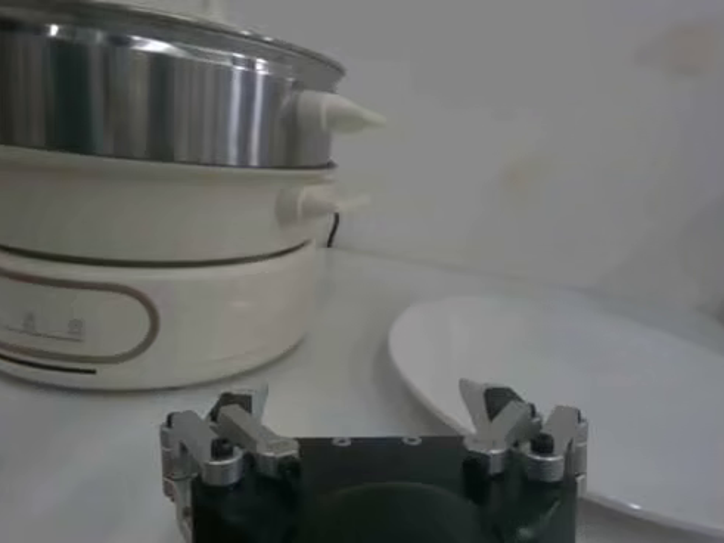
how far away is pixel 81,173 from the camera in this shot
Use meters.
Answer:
0.249 m.
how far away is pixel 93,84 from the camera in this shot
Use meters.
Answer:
0.237 m.
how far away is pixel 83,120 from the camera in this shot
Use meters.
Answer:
0.241 m.
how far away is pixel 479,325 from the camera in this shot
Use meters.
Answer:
0.465 m.
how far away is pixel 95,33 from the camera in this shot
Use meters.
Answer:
0.232 m.
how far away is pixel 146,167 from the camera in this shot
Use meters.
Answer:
0.253 m.
